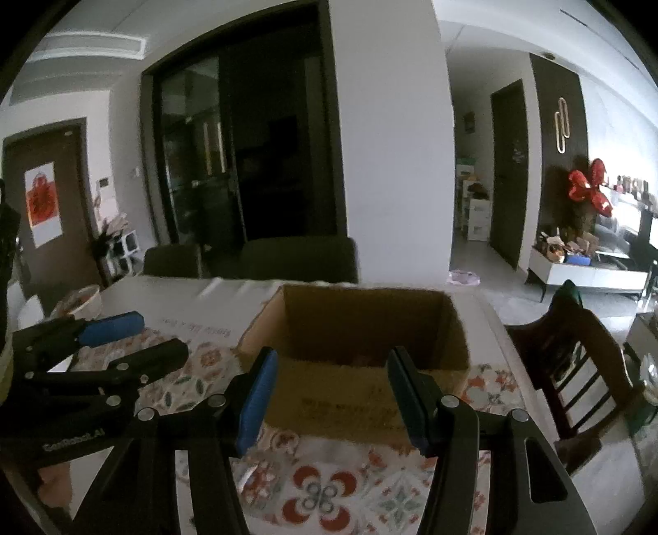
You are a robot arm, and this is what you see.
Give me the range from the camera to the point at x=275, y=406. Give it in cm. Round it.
about 27 cm
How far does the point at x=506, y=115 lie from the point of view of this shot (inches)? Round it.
about 76 in
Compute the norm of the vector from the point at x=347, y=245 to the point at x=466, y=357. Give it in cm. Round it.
about 54 cm
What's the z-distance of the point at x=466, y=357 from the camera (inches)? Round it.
about 8 in
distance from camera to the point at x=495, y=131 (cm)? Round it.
about 232 cm
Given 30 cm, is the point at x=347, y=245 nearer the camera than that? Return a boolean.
false
